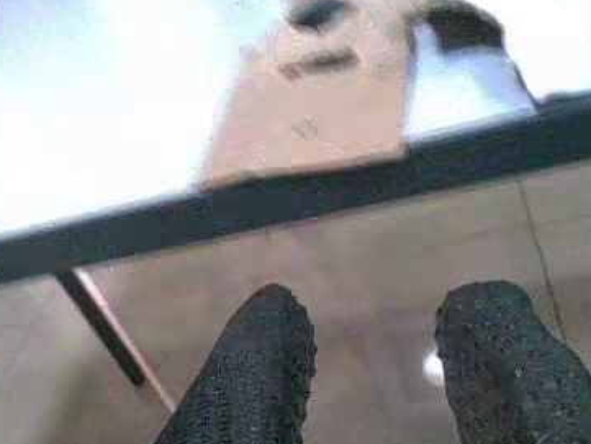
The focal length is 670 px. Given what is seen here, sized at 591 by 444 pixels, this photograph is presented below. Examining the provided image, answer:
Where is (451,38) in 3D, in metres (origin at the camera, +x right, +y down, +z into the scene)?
(0.065, -0.076, 0.283)

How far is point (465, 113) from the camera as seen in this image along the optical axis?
9.23 inches

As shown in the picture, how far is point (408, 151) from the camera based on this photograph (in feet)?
0.76

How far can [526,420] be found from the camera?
0.209 feet

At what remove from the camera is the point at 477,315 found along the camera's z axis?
0.09 metres

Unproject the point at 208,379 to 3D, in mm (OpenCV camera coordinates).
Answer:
(-10, 18, 74)

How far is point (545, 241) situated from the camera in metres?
1.06

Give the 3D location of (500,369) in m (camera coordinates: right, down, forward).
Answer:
(0.023, 0.017, 0.073)

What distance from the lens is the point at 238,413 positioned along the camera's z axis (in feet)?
0.22

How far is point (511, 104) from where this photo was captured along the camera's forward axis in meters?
0.23

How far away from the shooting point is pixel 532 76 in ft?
0.76

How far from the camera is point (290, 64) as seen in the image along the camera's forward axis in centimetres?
29.9
